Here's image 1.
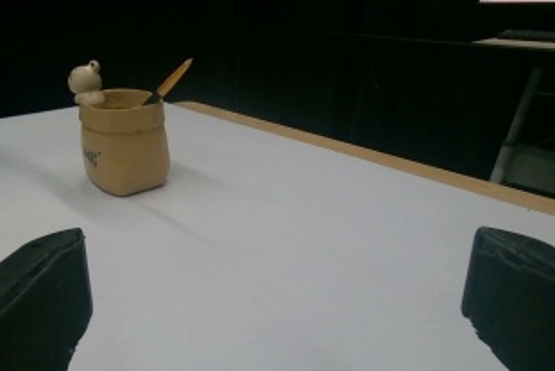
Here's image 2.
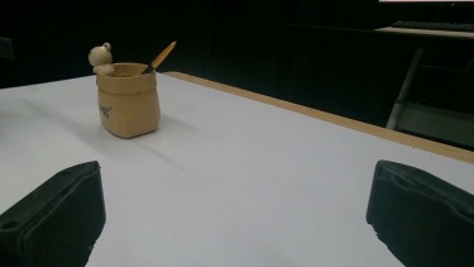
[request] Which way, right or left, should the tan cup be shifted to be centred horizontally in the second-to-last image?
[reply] right
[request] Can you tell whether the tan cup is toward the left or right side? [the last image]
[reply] left
